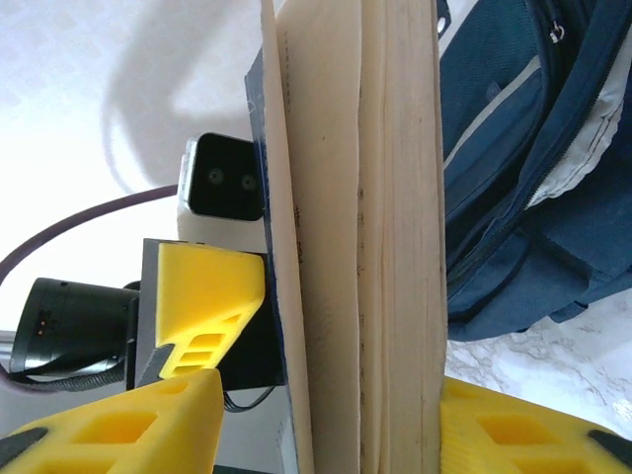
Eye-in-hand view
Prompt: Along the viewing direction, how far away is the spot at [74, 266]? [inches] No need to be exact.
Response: 29 inches

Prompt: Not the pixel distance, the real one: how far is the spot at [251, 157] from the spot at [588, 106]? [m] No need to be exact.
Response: 0.19 meters

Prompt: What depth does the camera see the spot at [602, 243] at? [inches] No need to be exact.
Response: 9 inches

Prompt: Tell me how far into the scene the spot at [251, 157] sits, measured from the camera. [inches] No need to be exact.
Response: 8 inches

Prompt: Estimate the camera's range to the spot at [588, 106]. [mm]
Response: 216 millimeters

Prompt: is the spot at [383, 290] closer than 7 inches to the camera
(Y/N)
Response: Y

